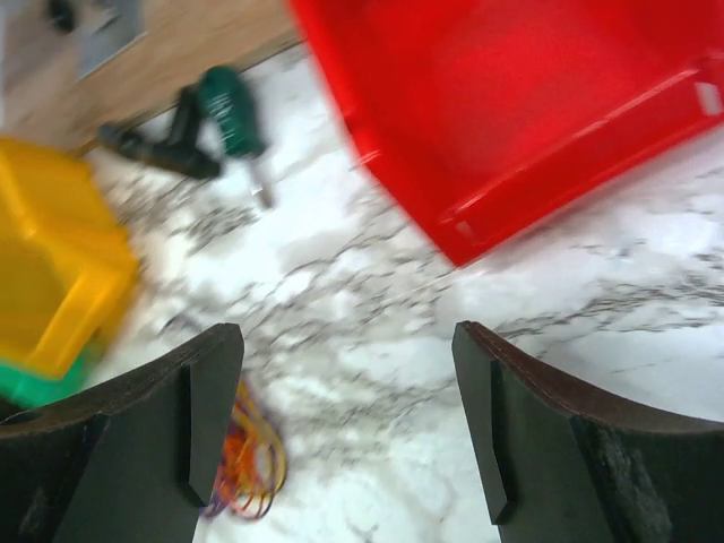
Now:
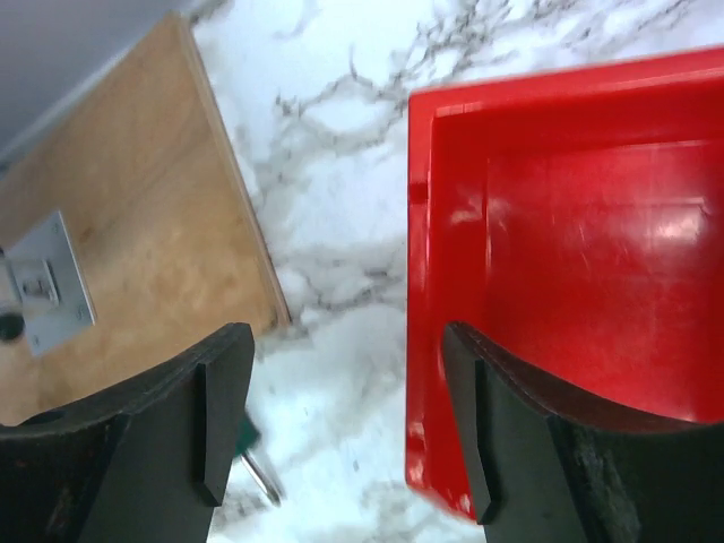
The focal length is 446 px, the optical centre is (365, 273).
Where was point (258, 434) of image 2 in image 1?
[264, 147]
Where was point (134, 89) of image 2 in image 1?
out of view
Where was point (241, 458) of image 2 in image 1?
[243, 170]
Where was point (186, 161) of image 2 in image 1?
out of view
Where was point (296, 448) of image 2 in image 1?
[299, 156]
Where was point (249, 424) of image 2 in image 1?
[260, 134]
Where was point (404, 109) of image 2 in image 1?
out of view
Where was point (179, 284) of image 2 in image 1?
out of view
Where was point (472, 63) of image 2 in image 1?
out of view
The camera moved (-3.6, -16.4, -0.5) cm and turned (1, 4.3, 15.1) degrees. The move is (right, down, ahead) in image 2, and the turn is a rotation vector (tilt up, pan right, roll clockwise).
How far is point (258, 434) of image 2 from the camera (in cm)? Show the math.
Same point in image 1: (264, 147)
Lens distortion: small
Without the rotation = (264, 147) rotated by (-1, -4.3, -15.1) degrees = (200, 188)
Shift in y = 188 - 434 = -246 px
Pixels from centre = 188 - 273 = -85 px
Depth = (focal length · move down - pixels from centre · move ahead) / shift = (446 · (-16.4) - (-85) · (-0.5)) / (-246) = (-7314.4 - 42.5) / (-246) = -7356.9 / (-246) = 29.9 cm
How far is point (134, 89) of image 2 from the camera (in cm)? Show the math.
Same point in image 1: out of view, so can't triangulate
Depth ≈ 30.9 cm
